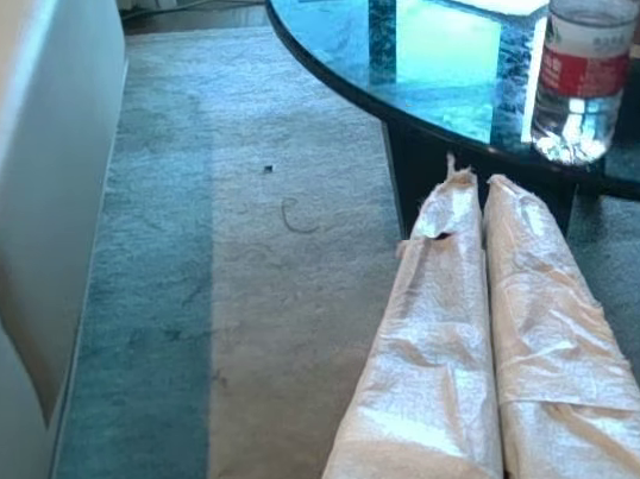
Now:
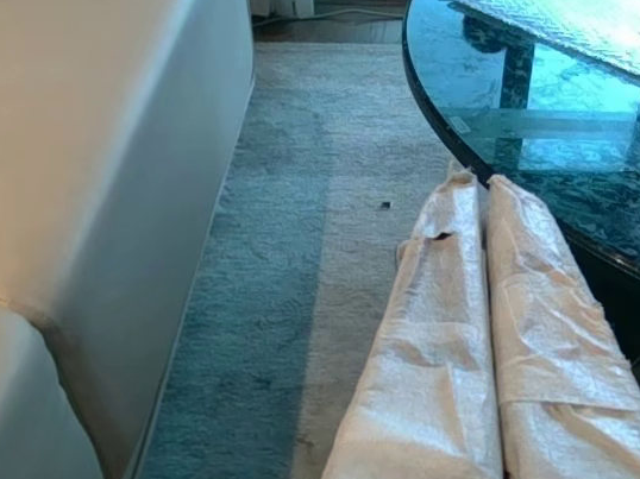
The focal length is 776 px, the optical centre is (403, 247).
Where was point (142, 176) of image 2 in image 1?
[39, 130]
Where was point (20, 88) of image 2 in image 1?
out of view
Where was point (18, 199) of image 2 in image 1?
out of view
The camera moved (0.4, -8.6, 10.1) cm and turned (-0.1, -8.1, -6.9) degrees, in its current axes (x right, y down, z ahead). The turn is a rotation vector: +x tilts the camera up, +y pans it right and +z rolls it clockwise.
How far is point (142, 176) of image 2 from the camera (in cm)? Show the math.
In image 1: (39, 130)
Lens distortion: small
Without the rotation = (39, 130) rotated by (0.1, 8.1, 6.9) degrees = (181, 100)
Parallax in y = 100 − 176 = -76 px
Pixels from centre = 100 − 247 = -147 px
Depth = (focal length × move down − pixels from centre × move ahead) ÷ parallax = (776 × (-8.6) − (-147) × 10.1) ÷ (-76) = (-6673.6 − (-1484.7)) ÷ (-76) = -5188.9 ÷ (-76) = 68.3 cm
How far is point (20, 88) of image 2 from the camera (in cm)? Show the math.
In image 1: out of view, so can't triangulate
Estimated depth ≈ 69.1 cm
